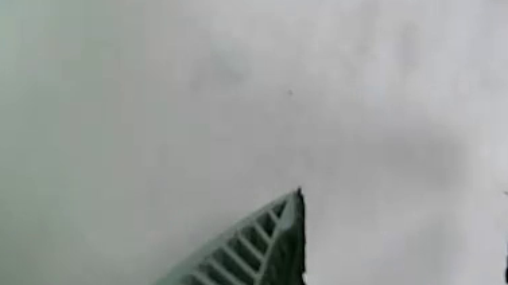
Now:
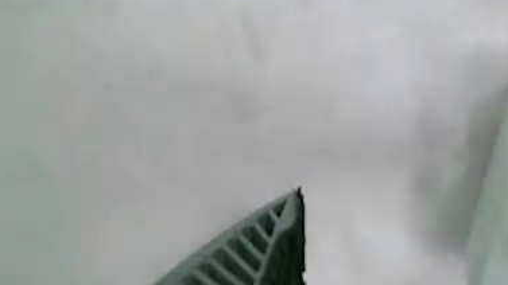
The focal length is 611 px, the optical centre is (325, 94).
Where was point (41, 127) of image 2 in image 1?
out of view
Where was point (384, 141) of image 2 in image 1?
out of view
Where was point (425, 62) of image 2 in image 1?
out of view
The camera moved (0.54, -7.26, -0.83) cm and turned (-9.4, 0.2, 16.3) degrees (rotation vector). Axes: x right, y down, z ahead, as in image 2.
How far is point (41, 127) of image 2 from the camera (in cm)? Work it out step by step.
Match in image 1: out of view, so can't triangulate
Depth ≈ 13.1 cm
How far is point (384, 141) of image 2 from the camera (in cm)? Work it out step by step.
Match in image 1: out of view, so can't triangulate
Depth ≈ 12.7 cm
